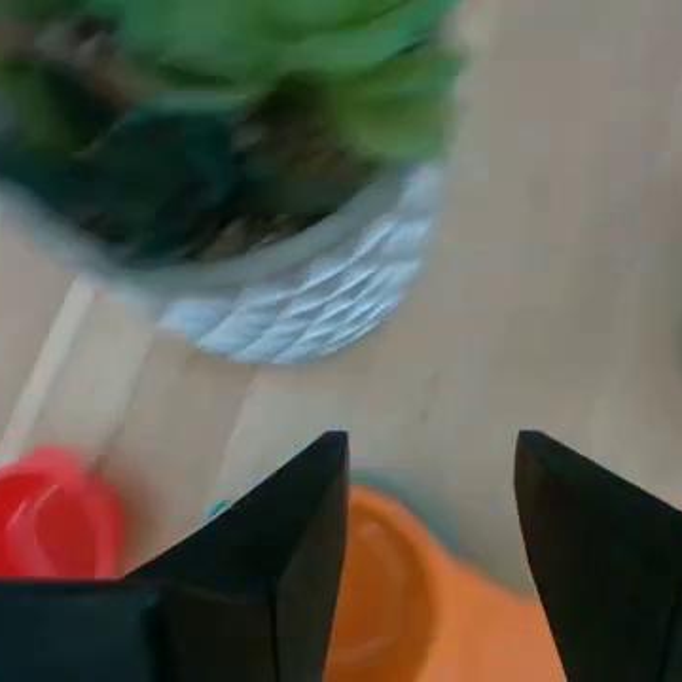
Operator: hmm, the red cup located at <38, 516>... left of my hand or right?
Robot: left
Operator: How far off are the gripper fingertips from the orange cup located at <387, 588>? [centimeters] Digits only.
Robot: 10.9
Operator: What distance along the pointing axis separates the jaws from the red cup located at <38, 516>? [centimeters] Digits only.
Robot: 11.3
